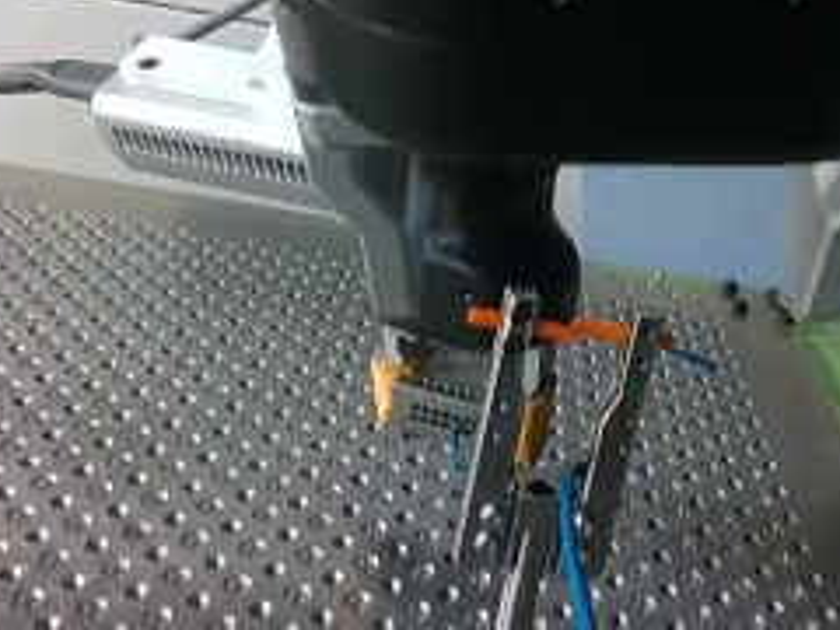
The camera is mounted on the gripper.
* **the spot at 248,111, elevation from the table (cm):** 17
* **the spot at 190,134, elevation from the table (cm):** 16
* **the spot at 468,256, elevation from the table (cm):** 12
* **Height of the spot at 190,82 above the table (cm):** 17
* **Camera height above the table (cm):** 25
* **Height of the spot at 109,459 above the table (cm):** 0
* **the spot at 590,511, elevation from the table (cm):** 12
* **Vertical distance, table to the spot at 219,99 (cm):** 17
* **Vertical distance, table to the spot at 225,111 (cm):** 17
